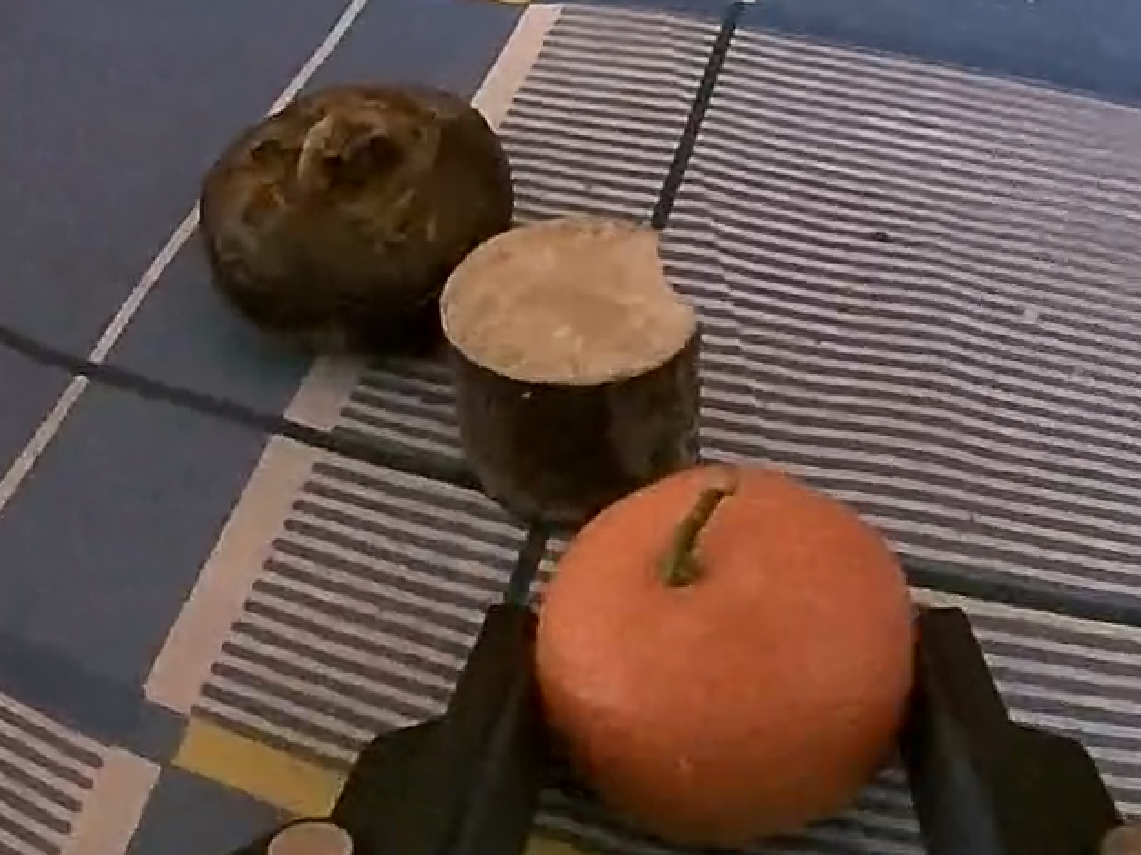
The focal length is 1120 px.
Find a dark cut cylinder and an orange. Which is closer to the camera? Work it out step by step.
Dark cut cylinder: pixel (578, 387), depth ≈ 12.2 cm
Orange: pixel (724, 673), depth ≈ 9.2 cm
Compare the depths: 9.2 < 12.2
Answer: orange
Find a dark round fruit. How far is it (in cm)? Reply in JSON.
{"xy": [356, 205], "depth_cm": 14.3}
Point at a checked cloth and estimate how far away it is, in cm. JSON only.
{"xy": [1116, 252], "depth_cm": 17.1}
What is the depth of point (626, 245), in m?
0.140
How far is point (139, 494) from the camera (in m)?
0.136
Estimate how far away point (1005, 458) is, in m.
0.145
